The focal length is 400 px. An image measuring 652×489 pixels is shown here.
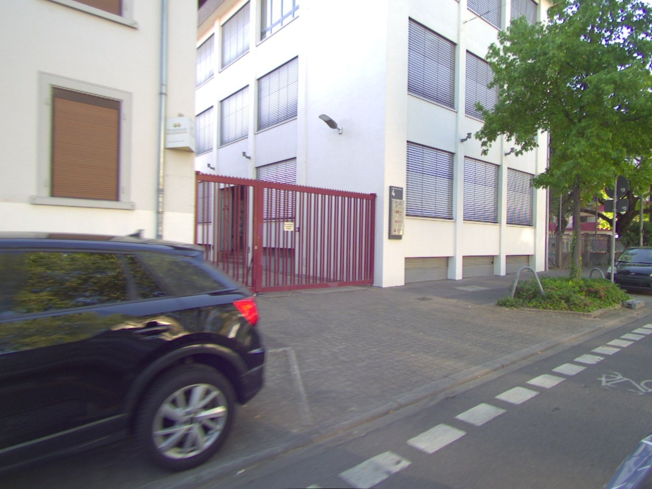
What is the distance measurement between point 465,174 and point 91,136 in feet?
37.7

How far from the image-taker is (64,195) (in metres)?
6.83

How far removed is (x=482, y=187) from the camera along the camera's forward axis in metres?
15.2

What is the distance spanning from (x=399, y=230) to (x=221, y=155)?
1191 centimetres

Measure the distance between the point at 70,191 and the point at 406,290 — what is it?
311 inches

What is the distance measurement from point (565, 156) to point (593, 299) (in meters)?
4.25

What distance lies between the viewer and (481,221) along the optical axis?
596 inches

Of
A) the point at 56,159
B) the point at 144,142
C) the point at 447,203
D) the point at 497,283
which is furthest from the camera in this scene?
the point at 447,203

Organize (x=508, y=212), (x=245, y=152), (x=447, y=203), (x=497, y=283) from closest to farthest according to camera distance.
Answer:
(x=497, y=283) < (x=447, y=203) < (x=508, y=212) < (x=245, y=152)

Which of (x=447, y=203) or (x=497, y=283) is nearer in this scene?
(x=497, y=283)

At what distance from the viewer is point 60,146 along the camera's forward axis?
6812 mm

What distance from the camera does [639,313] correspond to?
28.8 ft

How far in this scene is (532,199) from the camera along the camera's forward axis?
59.1 ft

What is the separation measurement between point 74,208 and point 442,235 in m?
10.6

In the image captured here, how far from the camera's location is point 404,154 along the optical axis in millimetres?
12172

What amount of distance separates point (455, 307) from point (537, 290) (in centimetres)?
232

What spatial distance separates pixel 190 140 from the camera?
7.74m

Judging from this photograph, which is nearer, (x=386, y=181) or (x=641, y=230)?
(x=386, y=181)

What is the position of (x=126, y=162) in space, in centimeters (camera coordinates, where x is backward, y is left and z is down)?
(-740, 363, -144)

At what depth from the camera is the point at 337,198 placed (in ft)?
43.7

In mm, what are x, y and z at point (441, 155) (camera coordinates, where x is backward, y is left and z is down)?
(-13608, -3913, -2898)

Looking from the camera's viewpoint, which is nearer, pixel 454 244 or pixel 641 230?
pixel 454 244

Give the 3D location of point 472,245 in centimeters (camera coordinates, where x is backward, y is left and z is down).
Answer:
(-1472, -535, 3)
